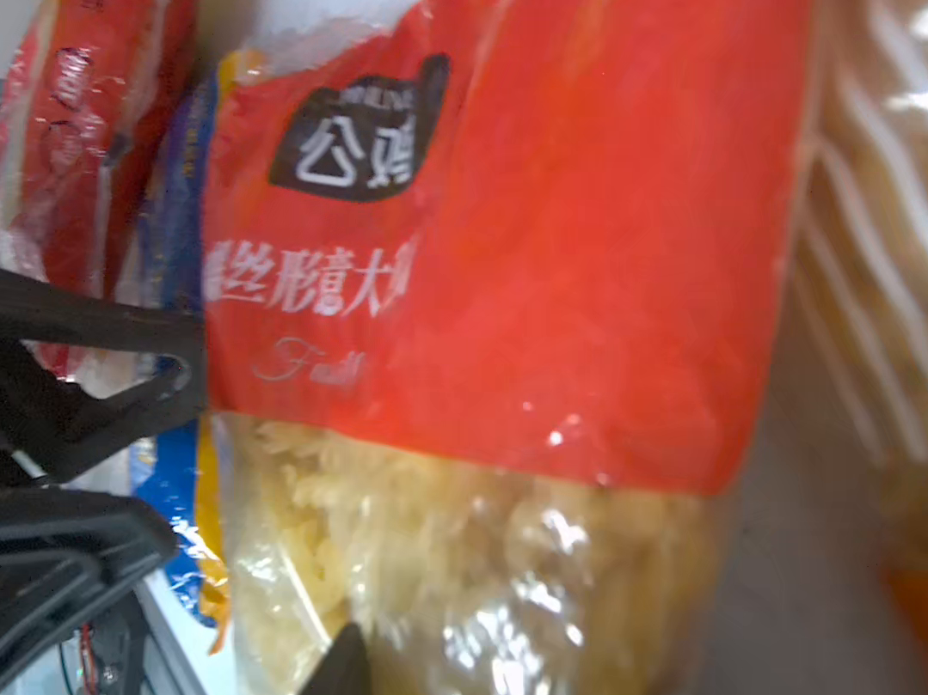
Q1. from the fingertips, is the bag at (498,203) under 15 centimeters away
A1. yep

